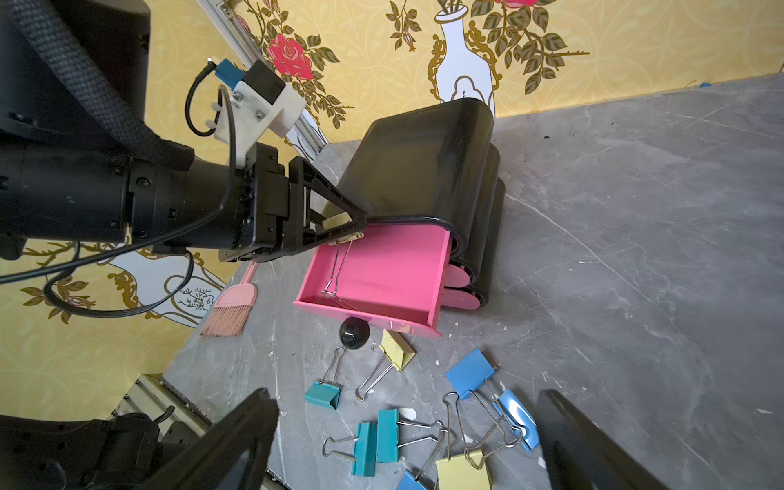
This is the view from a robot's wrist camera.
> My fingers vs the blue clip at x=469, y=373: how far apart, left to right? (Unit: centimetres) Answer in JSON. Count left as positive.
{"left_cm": -8.1}
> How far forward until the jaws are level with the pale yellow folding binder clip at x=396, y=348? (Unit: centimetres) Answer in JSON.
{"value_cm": 21.9}
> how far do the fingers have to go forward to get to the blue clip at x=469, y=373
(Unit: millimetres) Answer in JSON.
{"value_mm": 169}
